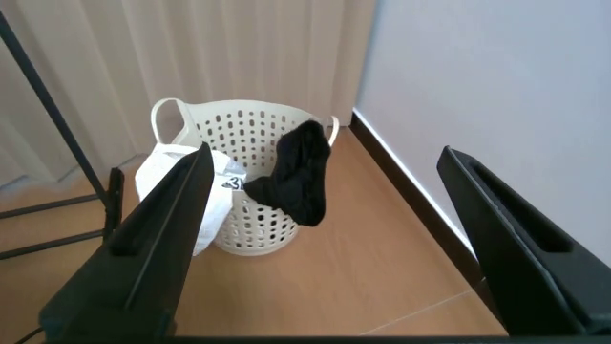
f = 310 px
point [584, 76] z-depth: 549 mm
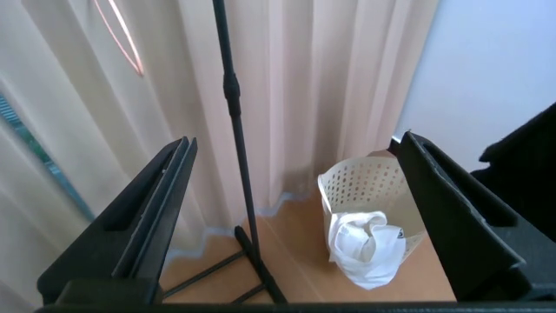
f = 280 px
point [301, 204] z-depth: 1365 mm
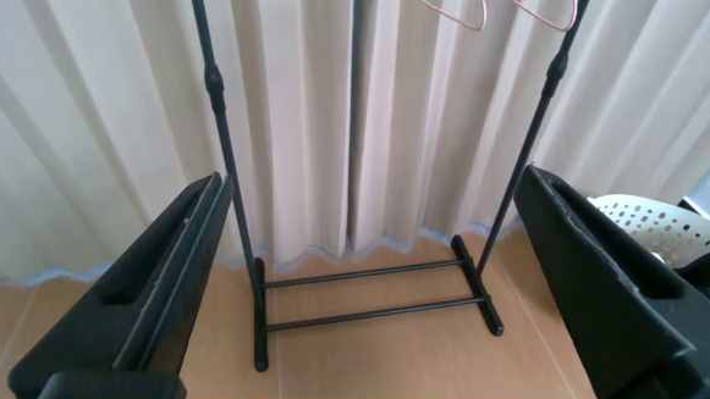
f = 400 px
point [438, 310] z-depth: 1345 mm
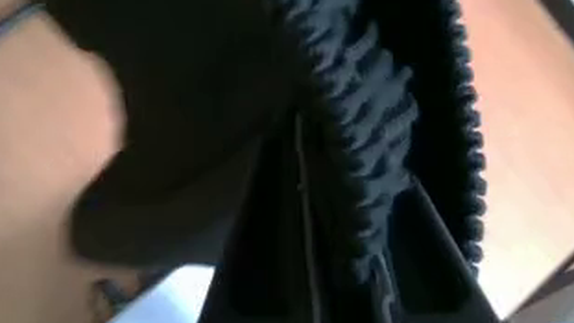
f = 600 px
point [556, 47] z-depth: 1535 mm
